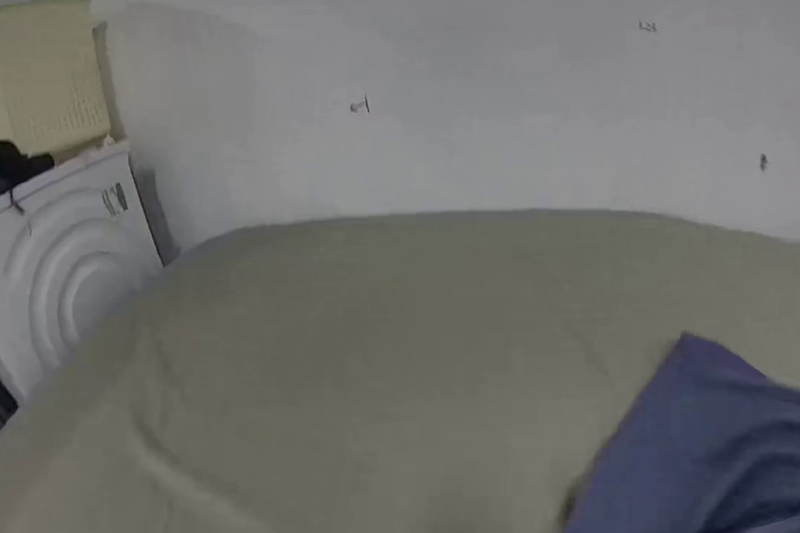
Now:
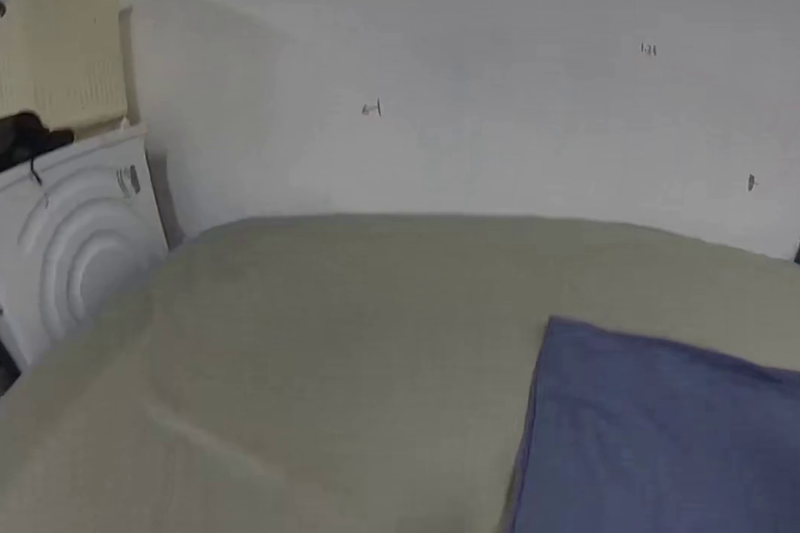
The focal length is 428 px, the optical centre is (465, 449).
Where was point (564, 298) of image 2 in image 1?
[572, 299]
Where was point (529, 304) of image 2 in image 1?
[534, 308]
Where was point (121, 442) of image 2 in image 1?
[106, 485]
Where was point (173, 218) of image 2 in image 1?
[165, 233]
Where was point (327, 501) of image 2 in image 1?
out of view
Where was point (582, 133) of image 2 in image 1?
[582, 120]
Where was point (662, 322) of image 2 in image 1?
[679, 321]
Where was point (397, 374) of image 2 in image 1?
[390, 399]
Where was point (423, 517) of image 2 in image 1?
out of view
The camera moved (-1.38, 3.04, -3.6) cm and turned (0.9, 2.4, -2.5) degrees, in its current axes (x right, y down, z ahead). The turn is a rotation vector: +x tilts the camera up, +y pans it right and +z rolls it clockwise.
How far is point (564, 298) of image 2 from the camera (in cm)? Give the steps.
In image 1: (572, 299)
Lens distortion: too large to triangulate
Depth by eye ≈ 52.8 cm
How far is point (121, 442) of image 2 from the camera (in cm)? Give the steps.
In image 1: (106, 485)
Lens distortion: too large to triangulate
Depth by eye ≈ 32.6 cm
